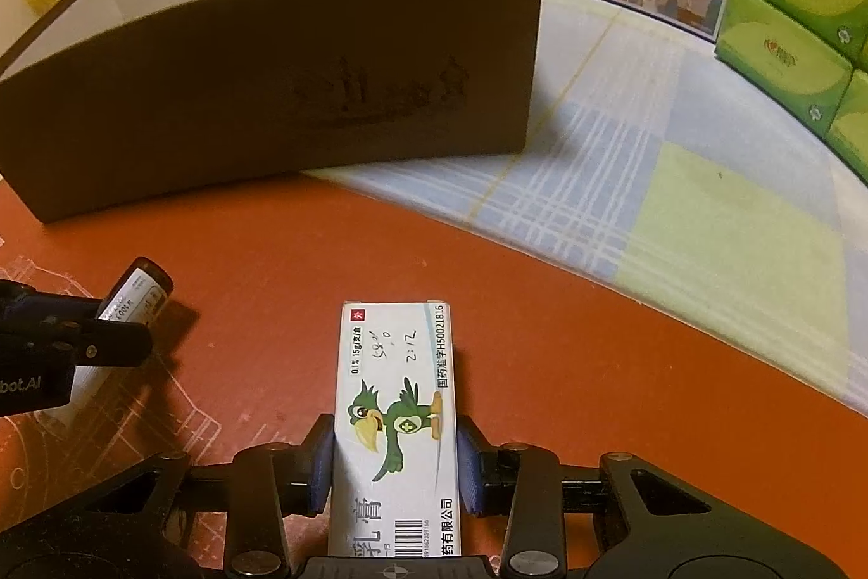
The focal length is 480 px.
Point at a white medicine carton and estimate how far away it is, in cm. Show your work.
Position in the image: (394, 459)
Opposite edges: (335, 431), (455, 429)
Size in pixels = √((455 − 335)² + (431 − 429)²) = 120 px
Real size ≈ 3.4 cm
Depth = focal length × real size / size in pixels = 480 × 3.4 / 120 = 13.6 cm
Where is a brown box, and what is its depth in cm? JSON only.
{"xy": [333, 33], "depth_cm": 18.7}
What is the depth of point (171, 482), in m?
0.077
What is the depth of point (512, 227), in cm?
22.8
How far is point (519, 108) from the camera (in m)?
0.228
